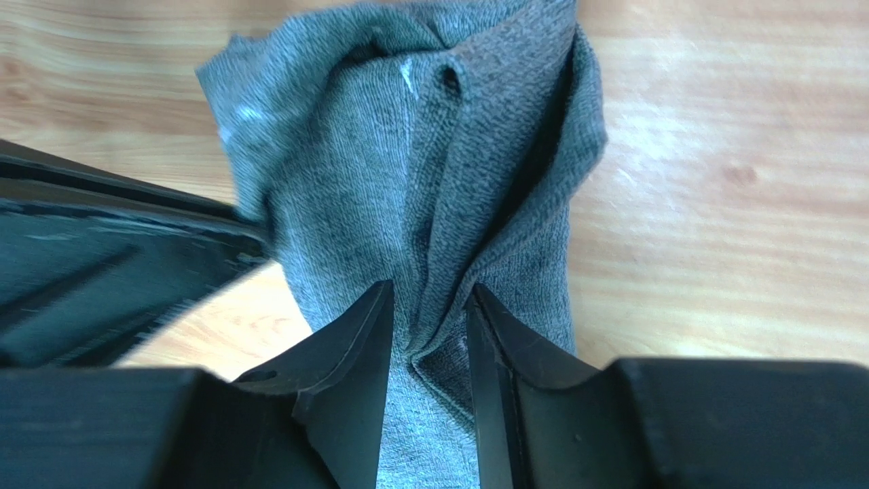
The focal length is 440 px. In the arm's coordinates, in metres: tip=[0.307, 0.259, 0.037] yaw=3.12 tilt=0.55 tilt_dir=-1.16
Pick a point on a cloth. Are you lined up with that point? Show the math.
Cloth: pixel (421, 138)
Spot straight below the gripper: (427, 293)
Gap right in the picture ≈ 0.003 m
Gap up in the picture ≈ 0.054 m
Picture right, in the arm's axes = (cos(yaw), sin(yaw)) = (cos(3.12), sin(3.12)) = (-1.000, 0.022)
Picture up, in the arm's axes = (-sin(yaw), cos(yaw)) = (-0.022, -1.000)
Move = gap right × picture right + gap up × picture up = 0.003 × (-1.000, 0.022) + 0.054 × (-0.022, -1.000) = (-0.004, -0.054) m
Target = tip + move = (0.307, 0.259) + (-0.004, -0.054) = (0.303, 0.205) m
Length of the move = √((-0.004)² + (-0.054)²) = 0.054 m
Lined up (within 0.02 m)? 0.054 ≥ 0.02, so no
